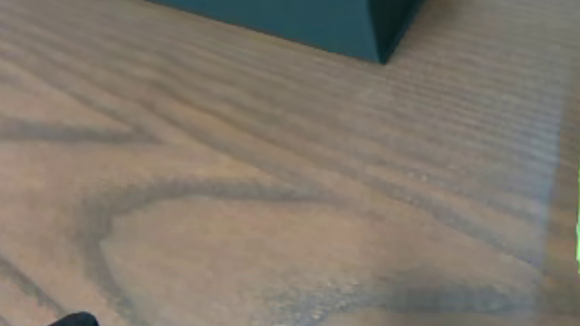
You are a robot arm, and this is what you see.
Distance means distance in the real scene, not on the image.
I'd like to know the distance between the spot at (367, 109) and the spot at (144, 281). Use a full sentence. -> In the real scene, the spot at (367, 109) and the spot at (144, 281) are separated by 4.3 inches, point to point.
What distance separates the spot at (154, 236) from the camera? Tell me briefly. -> The spot at (154, 236) sits 9.5 inches from the camera.
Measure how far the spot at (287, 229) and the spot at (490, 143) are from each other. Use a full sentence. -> In the real scene, the spot at (287, 229) and the spot at (490, 143) are separated by 3.3 inches, point to point.
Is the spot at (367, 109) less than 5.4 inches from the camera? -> No
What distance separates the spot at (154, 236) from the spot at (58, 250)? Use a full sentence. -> The spot at (58, 250) lies at a distance from the spot at (154, 236) of about 1.6 inches.
